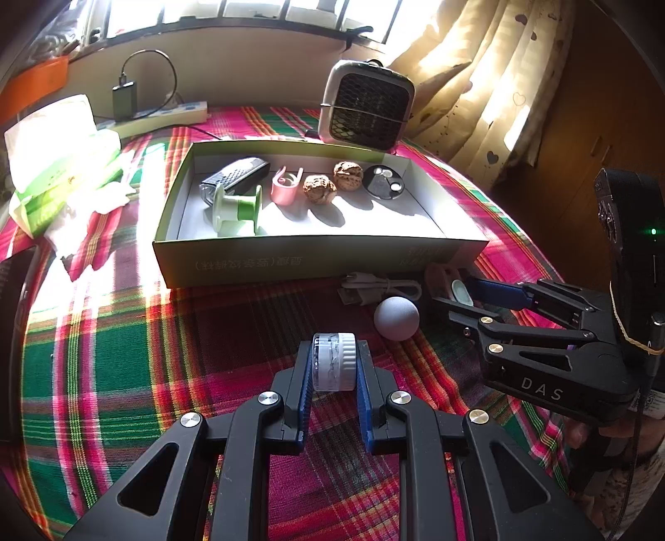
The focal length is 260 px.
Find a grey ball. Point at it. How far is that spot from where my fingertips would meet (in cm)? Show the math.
Where the fingertips would meet: pixel (331, 350), depth ≈ 13.1 cm
Grey ball: pixel (395, 318), depth ≈ 13.3 cm
Forward = object depth − fingertip depth = 13.3 − 13.1 = 0.2 cm
Right of the fingertips ≈ 3.4 cm
Down from the fingertips ≈ -1.6 cm
Straight-line distance = √(forward² + right² + down²) = √(0.2² + 3.4² + (-1.6)²) = 3.8 cm
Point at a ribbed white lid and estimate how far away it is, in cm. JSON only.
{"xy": [348, 361], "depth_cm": 10.1}
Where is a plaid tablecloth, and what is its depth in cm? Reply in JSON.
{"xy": [146, 375], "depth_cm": 9.6}
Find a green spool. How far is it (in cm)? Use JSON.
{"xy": [237, 209], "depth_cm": 15.3}
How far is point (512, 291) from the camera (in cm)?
15.1
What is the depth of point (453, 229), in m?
0.22
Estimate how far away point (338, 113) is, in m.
0.28
